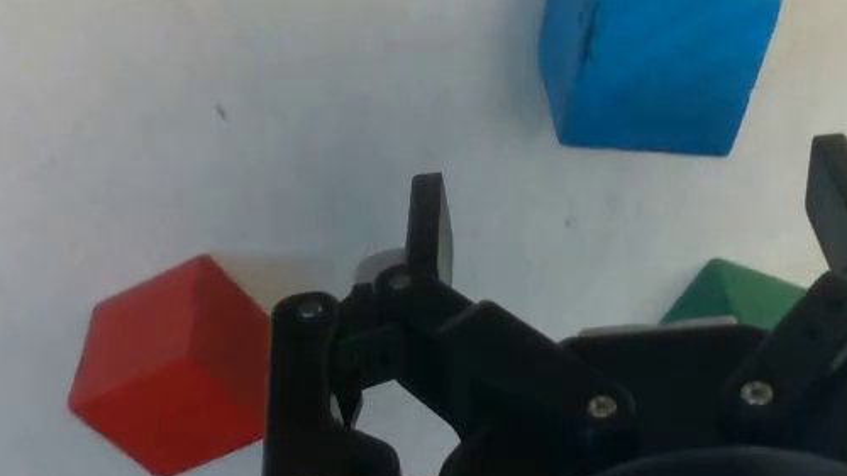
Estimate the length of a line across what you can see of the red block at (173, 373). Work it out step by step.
Actual size ~ 6.6 cm
Edges: (133, 288), (214, 458)
Apparent size = sqrt((214 - 133)**2 + (458 - 288)**2) = 188 px
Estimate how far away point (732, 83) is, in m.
0.27
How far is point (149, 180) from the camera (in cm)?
33.8
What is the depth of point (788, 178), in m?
0.36
